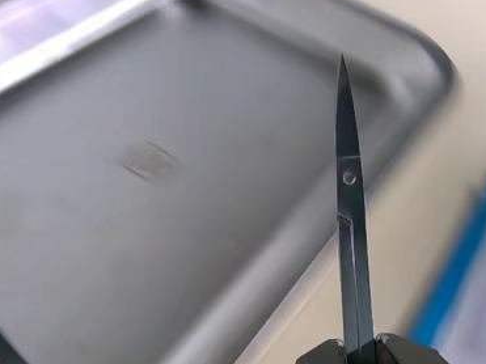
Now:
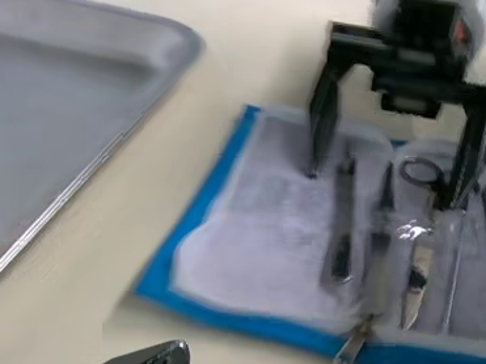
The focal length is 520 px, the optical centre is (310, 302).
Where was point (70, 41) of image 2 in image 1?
[303, 34]
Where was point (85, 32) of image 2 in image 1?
[323, 28]
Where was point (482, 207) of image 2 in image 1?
out of view
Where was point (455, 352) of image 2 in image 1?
out of view
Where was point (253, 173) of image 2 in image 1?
out of view
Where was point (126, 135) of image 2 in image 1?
hidden
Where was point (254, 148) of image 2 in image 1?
out of view
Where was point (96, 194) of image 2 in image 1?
[311, 279]
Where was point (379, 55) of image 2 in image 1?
out of view
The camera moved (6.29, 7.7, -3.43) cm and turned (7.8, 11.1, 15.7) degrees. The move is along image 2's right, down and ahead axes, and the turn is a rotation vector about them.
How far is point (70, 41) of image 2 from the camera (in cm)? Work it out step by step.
In image 1: (303, 34)
Lens distortion: small
Corrected for the turn = (303, 34) rotated by (-7.8, -11.1, -15.7) degrees = (143, 135)
Shift in y = 135 - 41 = 94 px
Pixels from centre = 135 - 302 = -167 px
Depth = (focal length × move down - pixels from centre × move ahead) / shift = (520 × 7.7 - (-167) × (-3.43)) / 94 = (4004 - 572.81) / 94 = 3431.19 / 94 = 36.5 cm
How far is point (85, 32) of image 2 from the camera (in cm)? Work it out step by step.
In image 1: (323, 28)
Lens distortion: small
Corrected for the turn = (323, 28) rotated by (-7.8, -11.1, -15.7) degrees = (161, 126)
Shift in y = 126 - 32 = 94 px
Pixels from centre = 126 - 302 = -176 px
Depth = (focal length × move down - pixels from centre × move ahead) / shift = (520 × 7.7 - (-176) × (-3.43)) / 94 = (4004 - 603.68) / 94 = 3400.32 / 94 = 36.2 cm
